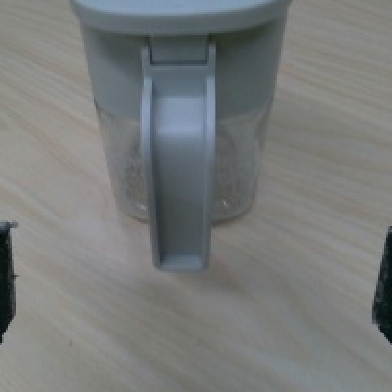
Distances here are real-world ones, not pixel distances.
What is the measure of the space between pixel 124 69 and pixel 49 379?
0.403ft

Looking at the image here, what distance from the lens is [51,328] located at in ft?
0.572

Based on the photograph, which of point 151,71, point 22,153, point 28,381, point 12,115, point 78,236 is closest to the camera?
point 151,71

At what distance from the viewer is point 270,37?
0.149m

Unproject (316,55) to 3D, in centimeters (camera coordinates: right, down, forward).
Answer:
(8.2, -9.6, 30.5)

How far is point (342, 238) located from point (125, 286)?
104 millimetres

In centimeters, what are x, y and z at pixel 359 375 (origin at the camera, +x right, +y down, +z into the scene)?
(6.3, 6.9, 16.8)

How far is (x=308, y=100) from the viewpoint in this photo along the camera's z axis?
274 millimetres

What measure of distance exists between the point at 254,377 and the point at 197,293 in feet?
0.136

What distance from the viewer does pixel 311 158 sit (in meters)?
0.241

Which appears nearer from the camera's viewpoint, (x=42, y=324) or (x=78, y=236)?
(x=42, y=324)

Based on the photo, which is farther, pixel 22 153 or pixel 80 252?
pixel 22 153

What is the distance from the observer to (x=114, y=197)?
22.1 cm

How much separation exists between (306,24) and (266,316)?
23.9 centimetres

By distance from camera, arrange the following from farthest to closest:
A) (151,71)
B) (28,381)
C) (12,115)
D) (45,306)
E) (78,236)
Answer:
(12,115)
(78,236)
(45,306)
(28,381)
(151,71)

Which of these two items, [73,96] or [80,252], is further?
[73,96]

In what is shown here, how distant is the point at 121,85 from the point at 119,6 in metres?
0.029

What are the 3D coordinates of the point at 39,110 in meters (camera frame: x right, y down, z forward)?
(-0.101, -0.055, 0.266)

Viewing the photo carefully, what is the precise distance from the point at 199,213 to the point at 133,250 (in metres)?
0.060

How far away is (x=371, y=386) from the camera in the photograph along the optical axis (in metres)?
0.165

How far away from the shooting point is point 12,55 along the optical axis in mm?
305

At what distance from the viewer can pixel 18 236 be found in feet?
0.669

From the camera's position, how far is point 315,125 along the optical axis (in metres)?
0.259
